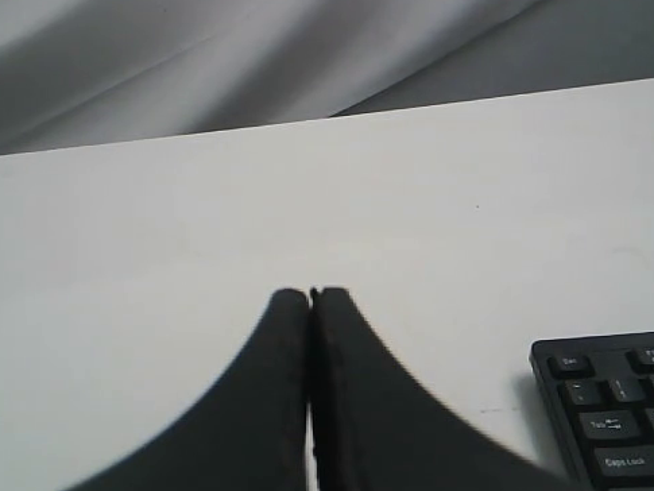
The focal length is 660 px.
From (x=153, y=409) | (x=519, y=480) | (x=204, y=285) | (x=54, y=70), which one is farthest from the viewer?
(x=54, y=70)

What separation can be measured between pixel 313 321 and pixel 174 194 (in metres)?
0.488

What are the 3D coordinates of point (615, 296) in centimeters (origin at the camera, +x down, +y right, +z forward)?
(2.9, 16.7, 39.9)

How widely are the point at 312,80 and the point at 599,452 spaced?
2.544ft

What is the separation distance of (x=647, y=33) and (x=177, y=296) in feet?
2.661

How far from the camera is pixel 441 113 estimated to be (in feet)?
2.068

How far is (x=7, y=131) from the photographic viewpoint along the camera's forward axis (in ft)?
3.177

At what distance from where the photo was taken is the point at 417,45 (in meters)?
0.955

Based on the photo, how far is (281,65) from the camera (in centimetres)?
96.0

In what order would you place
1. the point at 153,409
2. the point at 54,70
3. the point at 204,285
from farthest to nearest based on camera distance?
the point at 54,70, the point at 204,285, the point at 153,409

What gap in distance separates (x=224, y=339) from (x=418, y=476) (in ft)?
1.176

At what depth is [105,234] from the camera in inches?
21.06

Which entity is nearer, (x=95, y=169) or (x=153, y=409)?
(x=153, y=409)

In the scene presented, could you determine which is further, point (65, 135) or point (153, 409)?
point (65, 135)

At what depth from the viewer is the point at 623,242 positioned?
17.33 inches

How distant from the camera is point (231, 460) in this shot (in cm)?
6.6

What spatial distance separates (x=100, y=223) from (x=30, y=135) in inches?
20.63

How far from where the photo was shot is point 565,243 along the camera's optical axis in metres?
0.446

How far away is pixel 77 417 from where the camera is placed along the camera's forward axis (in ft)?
1.233

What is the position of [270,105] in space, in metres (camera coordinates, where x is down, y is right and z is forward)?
(-0.212, -0.086, 0.992)

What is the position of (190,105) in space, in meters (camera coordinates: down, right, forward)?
(-0.209, -0.204, 0.976)

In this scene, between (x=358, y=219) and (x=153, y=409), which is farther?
(x=358, y=219)

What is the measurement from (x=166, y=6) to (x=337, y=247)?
22.65 inches
